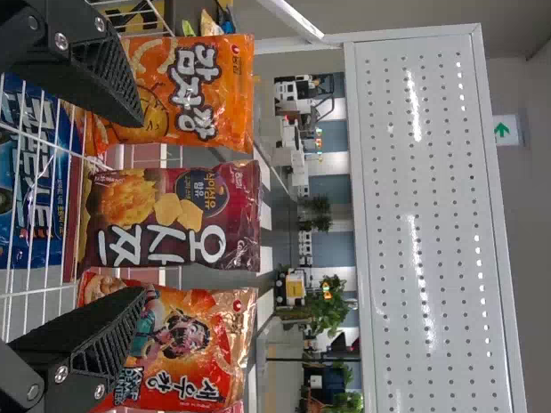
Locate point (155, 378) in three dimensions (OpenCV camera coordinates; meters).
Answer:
(-0.146, 0.209, 0.425)

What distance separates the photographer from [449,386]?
42.9 cm

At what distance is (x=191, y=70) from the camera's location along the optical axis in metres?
0.463

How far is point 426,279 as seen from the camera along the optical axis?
448mm

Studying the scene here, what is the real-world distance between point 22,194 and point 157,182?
0.519ft

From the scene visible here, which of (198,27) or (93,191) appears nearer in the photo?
(93,191)

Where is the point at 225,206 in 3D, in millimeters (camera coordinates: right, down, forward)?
(-66, -1, 464)

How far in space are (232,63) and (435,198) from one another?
331 millimetres

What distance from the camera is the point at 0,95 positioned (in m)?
0.399

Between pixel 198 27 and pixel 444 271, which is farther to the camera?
pixel 198 27

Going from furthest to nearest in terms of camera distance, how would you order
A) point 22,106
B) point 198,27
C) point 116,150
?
point 198,27, point 116,150, point 22,106

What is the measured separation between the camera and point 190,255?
0.443m

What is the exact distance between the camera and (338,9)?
6.255ft

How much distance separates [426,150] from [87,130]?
0.451 m

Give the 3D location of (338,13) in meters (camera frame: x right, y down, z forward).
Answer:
(0.351, -1.077, 1.932)

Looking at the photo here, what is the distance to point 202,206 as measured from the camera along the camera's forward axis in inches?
17.73

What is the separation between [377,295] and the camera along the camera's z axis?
0.452 metres

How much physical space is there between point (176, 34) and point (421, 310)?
3.809 ft

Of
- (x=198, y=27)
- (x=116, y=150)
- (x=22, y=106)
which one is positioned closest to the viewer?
(x=22, y=106)

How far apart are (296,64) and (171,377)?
2.277 meters

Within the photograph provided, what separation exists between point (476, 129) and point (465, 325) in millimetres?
257

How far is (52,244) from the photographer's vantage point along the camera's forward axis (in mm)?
439

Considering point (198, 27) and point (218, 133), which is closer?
point (218, 133)
